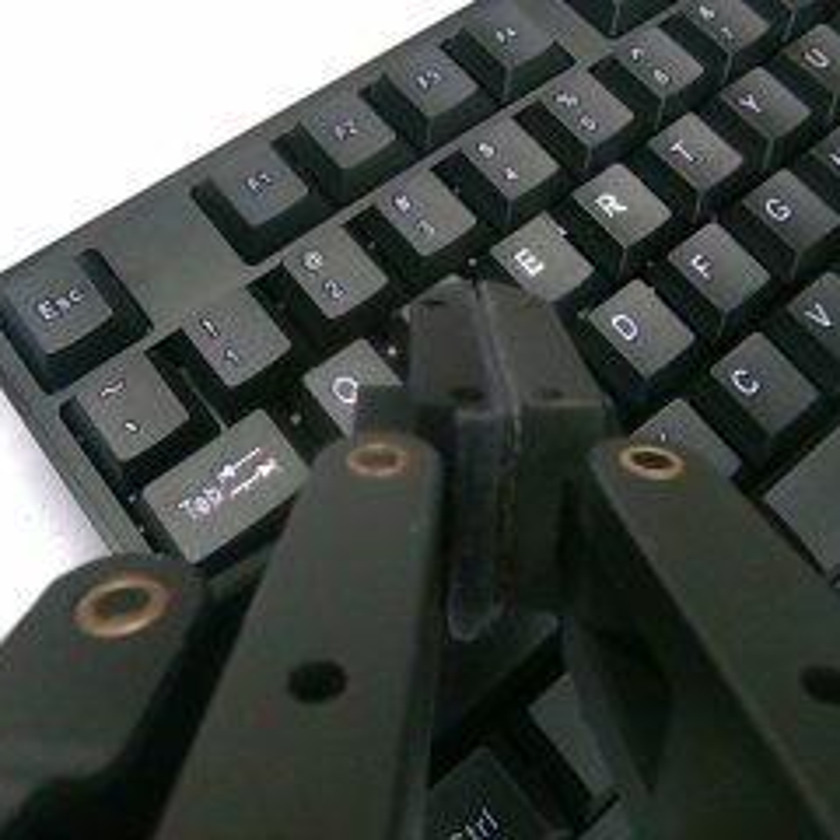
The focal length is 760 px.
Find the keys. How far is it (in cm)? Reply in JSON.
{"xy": [729, 264], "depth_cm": 12.7}
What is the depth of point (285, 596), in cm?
6.1
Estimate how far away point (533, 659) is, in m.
0.10
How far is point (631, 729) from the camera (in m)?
0.07
